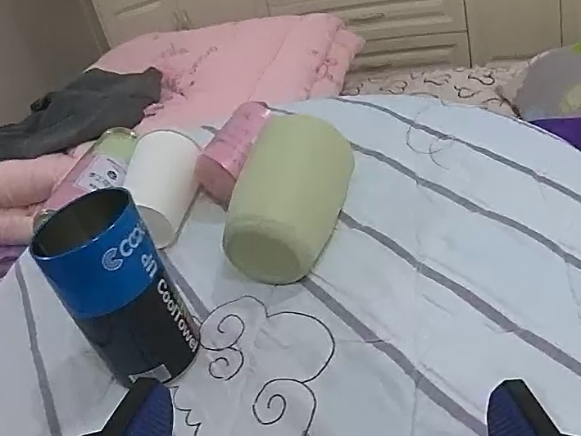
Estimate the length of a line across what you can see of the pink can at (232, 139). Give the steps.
Actual size ~ 8.5 cm
Edges: (208, 192), (250, 101)
Size in pixels = sqrt((250 - 208)**2 + (192 - 101)**2) = 100 px
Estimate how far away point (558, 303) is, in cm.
27.1
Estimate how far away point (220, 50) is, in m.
1.313
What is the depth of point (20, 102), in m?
2.709
